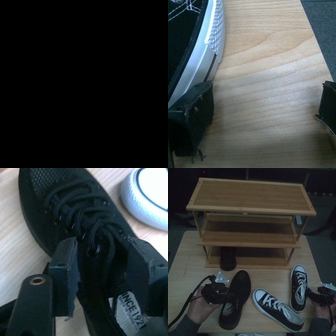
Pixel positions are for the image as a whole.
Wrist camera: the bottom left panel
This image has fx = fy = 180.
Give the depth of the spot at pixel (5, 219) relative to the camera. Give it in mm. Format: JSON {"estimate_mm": 224}
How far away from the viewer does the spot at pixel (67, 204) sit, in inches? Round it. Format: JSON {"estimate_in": 6}
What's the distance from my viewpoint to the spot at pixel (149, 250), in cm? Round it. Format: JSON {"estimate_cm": 9}
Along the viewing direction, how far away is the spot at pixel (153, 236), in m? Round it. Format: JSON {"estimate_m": 0.23}
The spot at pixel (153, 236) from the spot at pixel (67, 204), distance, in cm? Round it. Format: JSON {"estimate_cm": 13}
